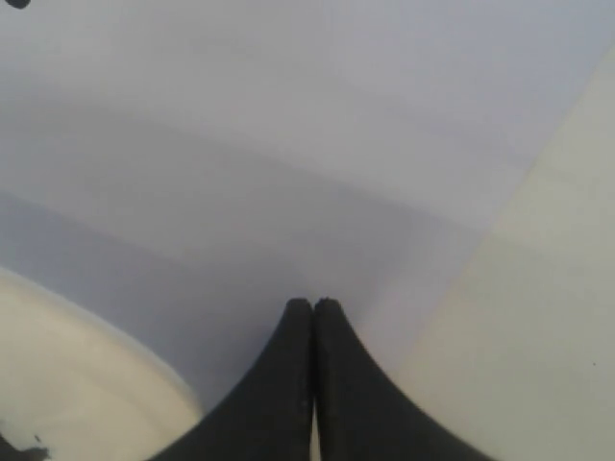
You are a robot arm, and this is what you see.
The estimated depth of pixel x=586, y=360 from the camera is 0.143m.
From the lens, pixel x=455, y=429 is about 0.133m away.
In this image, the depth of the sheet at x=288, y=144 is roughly 0.142m.
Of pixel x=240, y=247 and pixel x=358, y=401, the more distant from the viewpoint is pixel x=240, y=247.
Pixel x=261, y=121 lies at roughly 0.142m from the camera.
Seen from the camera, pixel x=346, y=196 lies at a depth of 0.141m.
